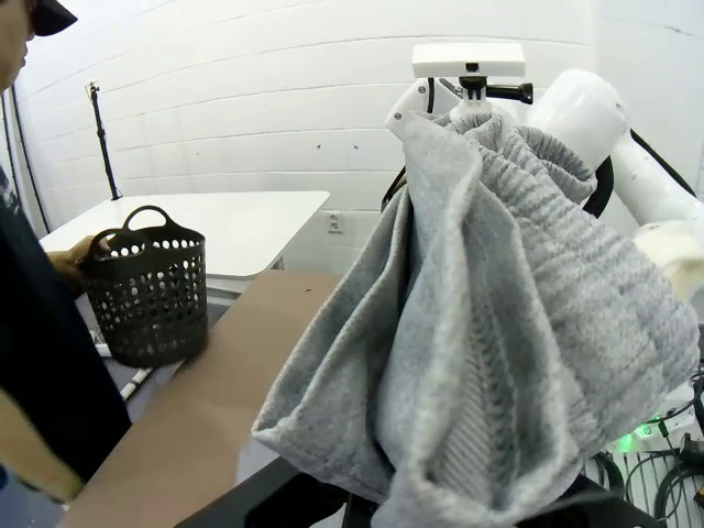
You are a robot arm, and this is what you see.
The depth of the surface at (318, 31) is 4.7 feet.
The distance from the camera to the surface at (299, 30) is 4.7 feet.
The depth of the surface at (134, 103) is 5.8 feet.
